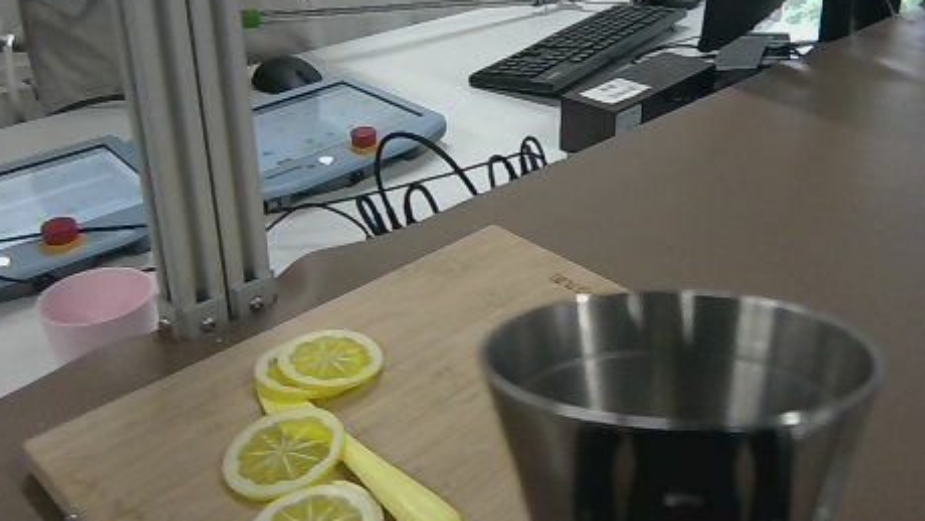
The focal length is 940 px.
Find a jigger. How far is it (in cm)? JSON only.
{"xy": [680, 425], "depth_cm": 16.8}
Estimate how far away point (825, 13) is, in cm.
123.1
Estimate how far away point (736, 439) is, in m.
0.173
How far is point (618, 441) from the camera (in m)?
0.173
